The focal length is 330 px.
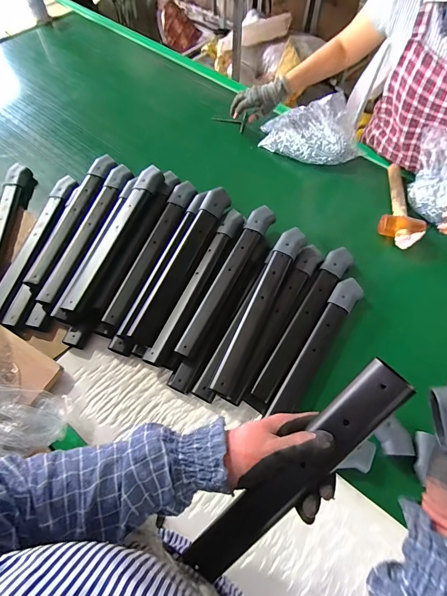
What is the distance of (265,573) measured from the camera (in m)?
0.486

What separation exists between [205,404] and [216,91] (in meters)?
1.019

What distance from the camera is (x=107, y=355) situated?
64.5 cm

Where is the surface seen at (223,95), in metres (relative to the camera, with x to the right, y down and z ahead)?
(-0.001, -0.685, 1.107)

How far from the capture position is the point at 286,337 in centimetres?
65.1

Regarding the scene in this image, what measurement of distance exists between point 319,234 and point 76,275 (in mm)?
723

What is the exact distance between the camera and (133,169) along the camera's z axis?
948 mm

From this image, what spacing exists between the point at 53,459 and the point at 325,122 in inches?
38.04

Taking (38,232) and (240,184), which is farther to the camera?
(240,184)

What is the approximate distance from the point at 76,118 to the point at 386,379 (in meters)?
1.182

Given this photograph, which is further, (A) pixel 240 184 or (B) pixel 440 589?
(A) pixel 240 184

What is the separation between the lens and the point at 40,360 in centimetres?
60.7

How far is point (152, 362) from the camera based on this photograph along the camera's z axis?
0.596 meters

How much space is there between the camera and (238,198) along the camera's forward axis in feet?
3.352

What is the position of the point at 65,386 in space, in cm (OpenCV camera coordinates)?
(-29.3, 16.5, 60.8)

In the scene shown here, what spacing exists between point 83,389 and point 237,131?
0.853m

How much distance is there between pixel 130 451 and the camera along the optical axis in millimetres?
335

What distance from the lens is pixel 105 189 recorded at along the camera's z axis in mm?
797

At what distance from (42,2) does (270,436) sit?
5.997ft

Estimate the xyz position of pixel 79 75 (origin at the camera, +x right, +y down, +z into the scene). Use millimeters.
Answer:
(-535, -830, 1227)

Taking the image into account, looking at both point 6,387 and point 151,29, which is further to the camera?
point 151,29

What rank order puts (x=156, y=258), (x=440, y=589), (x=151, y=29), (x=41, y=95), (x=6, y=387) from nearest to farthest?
(x=440, y=589) < (x=6, y=387) < (x=156, y=258) < (x=41, y=95) < (x=151, y=29)

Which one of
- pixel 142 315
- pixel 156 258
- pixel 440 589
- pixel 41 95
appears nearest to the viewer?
pixel 440 589
